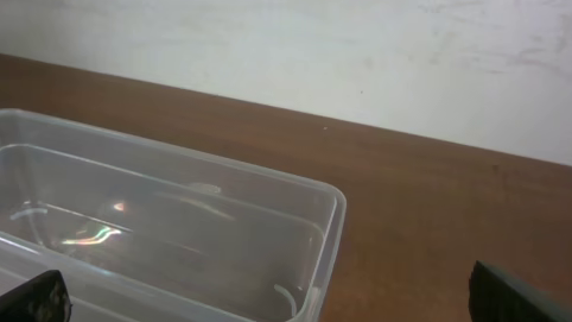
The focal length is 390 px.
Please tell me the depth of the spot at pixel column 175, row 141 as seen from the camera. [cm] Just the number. 52.6
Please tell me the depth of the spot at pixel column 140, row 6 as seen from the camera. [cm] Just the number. 64.9
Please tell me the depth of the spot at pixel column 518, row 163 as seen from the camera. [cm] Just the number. 57.1
